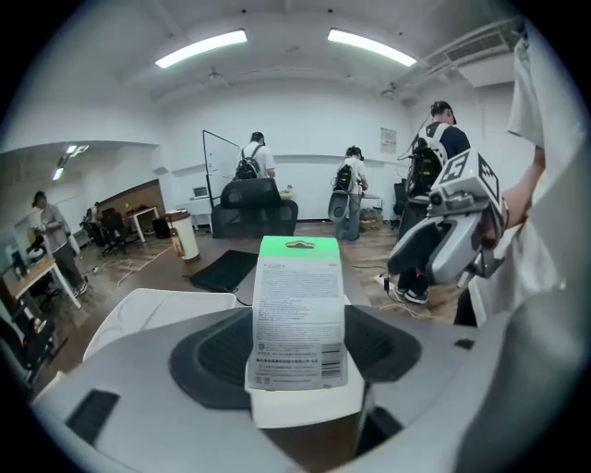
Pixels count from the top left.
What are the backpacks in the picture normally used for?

Carrying things on the back

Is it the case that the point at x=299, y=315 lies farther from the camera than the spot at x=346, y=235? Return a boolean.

false

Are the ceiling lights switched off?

No, they are on.

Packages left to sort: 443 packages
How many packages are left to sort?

443 packages

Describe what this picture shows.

A gripper holds a white and green package with printed text and a barcode, in a room where several people stand near tables and office chairs.

